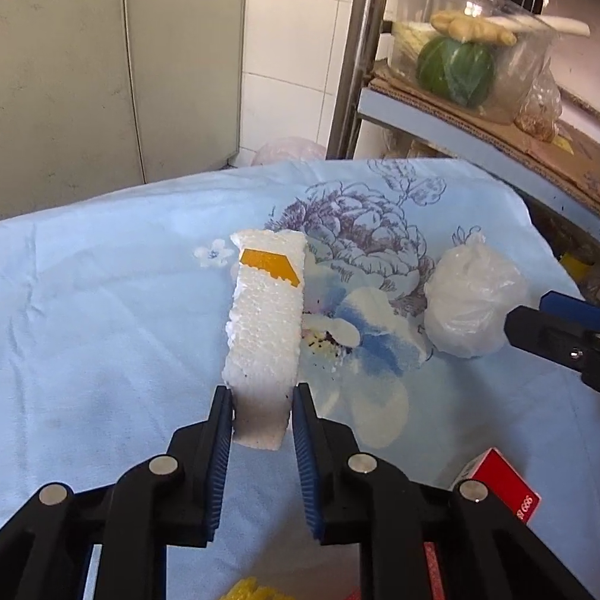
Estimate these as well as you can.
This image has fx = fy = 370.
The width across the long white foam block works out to 2.6cm.
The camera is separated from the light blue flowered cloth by 16.9cm.
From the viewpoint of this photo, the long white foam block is 13.1cm away.
